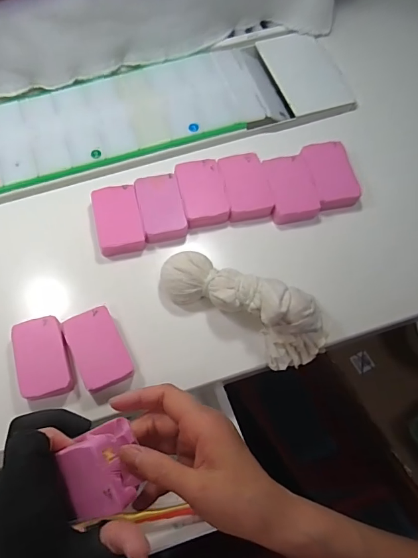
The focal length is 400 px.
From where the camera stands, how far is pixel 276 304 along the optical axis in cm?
34.2

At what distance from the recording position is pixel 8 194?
0.415 m

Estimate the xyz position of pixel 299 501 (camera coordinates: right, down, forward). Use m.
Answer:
(0.058, 0.147, 0.253)

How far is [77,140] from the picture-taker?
449 millimetres

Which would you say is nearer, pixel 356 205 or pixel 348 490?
pixel 356 205

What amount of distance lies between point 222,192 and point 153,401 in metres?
0.241

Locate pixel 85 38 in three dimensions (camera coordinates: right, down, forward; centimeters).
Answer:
(-14.4, -26.5, 46.4)

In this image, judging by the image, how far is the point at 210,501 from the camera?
0.748 ft

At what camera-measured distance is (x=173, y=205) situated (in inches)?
16.45

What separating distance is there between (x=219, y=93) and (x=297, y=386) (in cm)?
49.8

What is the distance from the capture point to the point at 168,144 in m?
0.461

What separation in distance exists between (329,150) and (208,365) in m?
0.271

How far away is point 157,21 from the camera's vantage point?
1.588 ft

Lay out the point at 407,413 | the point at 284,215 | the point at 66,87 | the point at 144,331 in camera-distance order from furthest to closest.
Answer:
1. the point at 407,413
2. the point at 66,87
3. the point at 284,215
4. the point at 144,331

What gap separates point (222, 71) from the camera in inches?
20.27

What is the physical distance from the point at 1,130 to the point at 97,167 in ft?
0.401

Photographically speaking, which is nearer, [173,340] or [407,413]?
[173,340]

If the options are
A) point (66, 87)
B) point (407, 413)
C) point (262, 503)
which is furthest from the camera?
point (407, 413)

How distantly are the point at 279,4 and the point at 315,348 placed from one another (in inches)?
17.07

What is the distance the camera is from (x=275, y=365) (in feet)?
1.200

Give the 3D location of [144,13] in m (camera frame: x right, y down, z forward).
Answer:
(-0.076, -0.289, 0.471)

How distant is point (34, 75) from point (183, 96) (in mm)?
177
